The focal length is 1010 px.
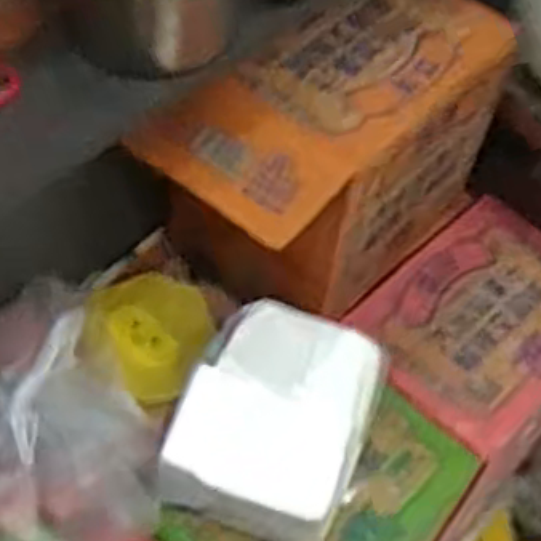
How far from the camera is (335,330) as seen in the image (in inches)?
36.32

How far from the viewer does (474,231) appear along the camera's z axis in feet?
3.635

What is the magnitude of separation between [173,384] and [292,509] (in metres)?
0.190

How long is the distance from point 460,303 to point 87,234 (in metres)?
0.390

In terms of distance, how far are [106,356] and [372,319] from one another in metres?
0.272

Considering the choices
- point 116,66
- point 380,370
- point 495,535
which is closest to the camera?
point 116,66

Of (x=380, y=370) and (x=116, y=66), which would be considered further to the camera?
(x=380, y=370)

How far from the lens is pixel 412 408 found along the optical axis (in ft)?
3.191

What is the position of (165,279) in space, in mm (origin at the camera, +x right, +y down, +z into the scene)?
(-105, 9, 1012)

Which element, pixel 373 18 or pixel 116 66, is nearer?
pixel 116 66

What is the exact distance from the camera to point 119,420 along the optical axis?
2.701 feet

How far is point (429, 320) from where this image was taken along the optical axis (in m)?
1.053

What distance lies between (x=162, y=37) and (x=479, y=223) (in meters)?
0.486

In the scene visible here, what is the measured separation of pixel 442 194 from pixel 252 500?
39.8cm

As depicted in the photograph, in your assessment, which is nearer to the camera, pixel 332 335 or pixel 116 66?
pixel 116 66

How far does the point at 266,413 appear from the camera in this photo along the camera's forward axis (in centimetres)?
89.3

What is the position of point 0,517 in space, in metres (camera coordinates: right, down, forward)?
(-0.214, 0.196, 0.810)

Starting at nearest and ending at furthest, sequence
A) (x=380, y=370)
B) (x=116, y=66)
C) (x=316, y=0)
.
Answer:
(x=116, y=66) → (x=316, y=0) → (x=380, y=370)

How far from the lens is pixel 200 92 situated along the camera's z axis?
0.789 meters

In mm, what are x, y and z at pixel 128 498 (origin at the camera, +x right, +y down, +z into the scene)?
(-117, 187, 843)

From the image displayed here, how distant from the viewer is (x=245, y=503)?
0.825 metres

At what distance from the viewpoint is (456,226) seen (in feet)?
3.628

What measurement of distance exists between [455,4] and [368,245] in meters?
0.244
